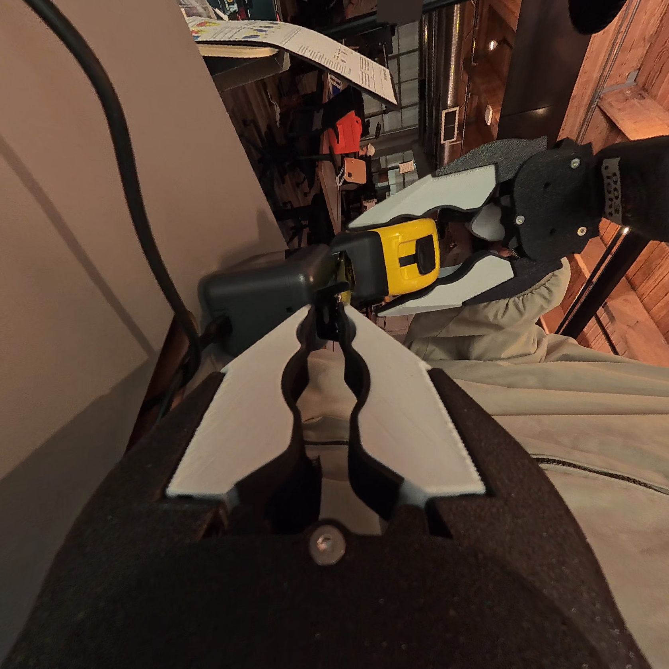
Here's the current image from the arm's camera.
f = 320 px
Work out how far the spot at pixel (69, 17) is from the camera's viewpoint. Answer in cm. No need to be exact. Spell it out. Eleven centimetres
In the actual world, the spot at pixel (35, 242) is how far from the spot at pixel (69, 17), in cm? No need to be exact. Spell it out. Eight centimetres
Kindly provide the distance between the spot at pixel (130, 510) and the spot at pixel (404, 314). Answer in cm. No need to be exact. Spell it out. Twenty-two centimetres
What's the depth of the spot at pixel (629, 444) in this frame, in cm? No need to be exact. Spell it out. Twenty-six centimetres
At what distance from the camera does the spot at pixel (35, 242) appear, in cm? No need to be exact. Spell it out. Nine centimetres
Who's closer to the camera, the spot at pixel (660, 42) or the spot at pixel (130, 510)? The spot at pixel (130, 510)
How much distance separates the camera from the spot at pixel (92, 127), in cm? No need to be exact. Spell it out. Eleven centimetres
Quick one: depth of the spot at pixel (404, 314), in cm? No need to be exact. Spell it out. Twenty-five centimetres
